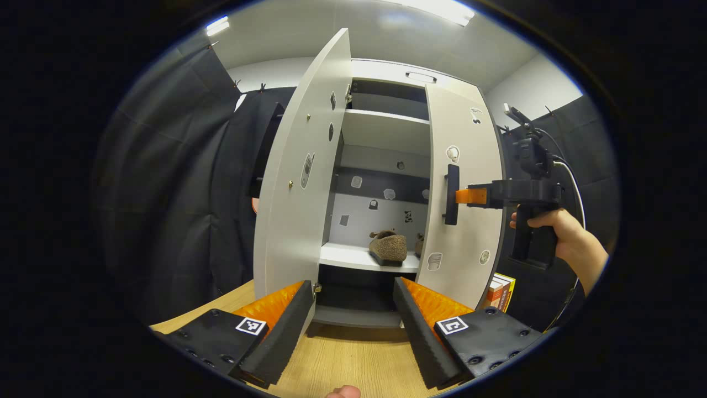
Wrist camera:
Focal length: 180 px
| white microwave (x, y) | Not in frame. |
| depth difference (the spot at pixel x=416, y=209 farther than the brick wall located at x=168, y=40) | Not in the image. |
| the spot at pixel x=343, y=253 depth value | 19 in. |
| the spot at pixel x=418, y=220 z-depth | 26 in. |
